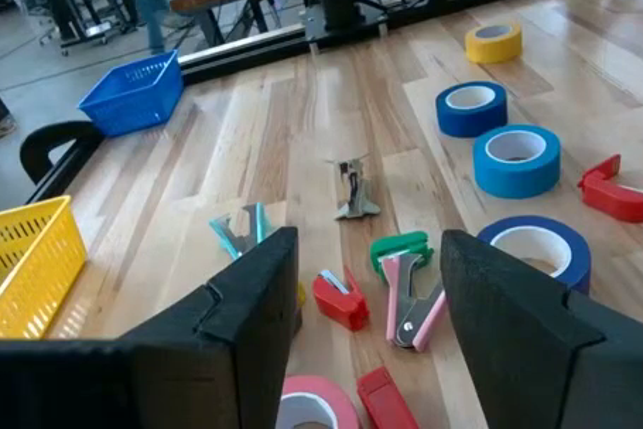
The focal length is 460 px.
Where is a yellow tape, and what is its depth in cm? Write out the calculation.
Position in the image: (492, 40)
Endpoints: (467, 46), (520, 40)
Size in the image = √((520 − 467)² + (46 − 40)²) = 53 px
Physical size ≈ 5.7 cm
Depth = focal length × physical size / size in the image = 460 × 5.7 / 53 = 49.5 cm
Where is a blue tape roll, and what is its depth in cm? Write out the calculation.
Position in the image: (530, 237)
Endpoints: (500, 220), (590, 268)
Size in the image = √((590 − 500)² + (268 − 220)²) = 102 px
Physical size ≈ 5.6 cm
Depth = focal length × physical size / size in the image = 460 × 5.6 / 102 = 25.3 cm
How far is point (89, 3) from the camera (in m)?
4.587
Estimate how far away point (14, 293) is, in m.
0.306
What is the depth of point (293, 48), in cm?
71.2
